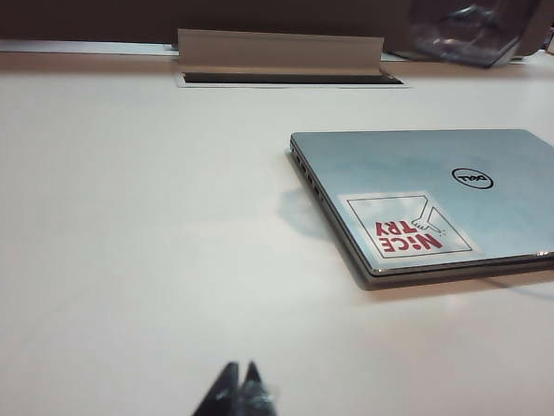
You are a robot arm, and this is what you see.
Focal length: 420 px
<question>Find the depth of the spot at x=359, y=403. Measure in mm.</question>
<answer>approximately 238 millimeters</answer>
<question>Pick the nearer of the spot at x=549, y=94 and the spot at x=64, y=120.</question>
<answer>the spot at x=64, y=120</answer>
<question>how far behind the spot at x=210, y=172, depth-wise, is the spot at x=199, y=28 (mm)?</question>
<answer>approximately 288 millimeters</answer>
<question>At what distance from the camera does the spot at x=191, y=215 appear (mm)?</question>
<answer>approximately 368 millimeters</answer>
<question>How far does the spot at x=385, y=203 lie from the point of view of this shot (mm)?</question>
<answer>approximately 373 millimeters</answer>
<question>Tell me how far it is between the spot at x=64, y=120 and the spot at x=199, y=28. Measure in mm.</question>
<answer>approximately 322 millimeters</answer>
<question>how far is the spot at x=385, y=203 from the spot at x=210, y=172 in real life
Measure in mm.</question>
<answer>approximately 177 millimeters</answer>
